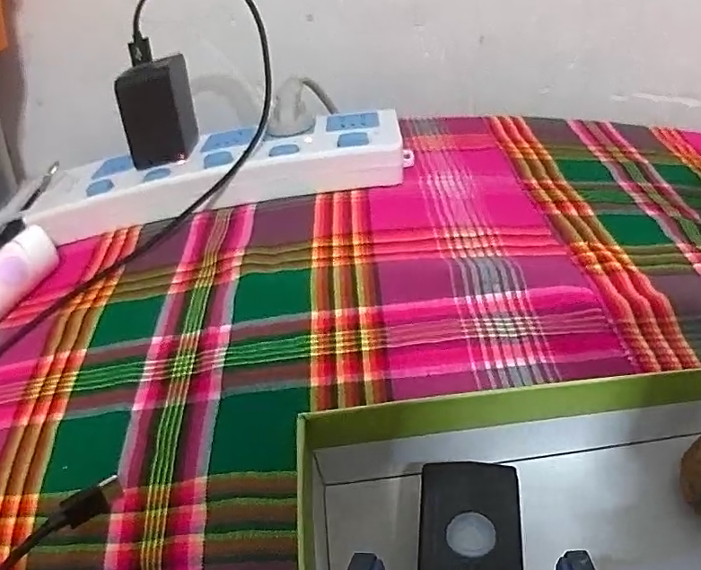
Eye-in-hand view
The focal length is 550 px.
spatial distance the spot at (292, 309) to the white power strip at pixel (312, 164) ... 11 cm
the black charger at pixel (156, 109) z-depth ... 32 cm
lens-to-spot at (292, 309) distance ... 24 cm
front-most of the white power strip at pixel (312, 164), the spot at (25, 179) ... the white power strip at pixel (312, 164)
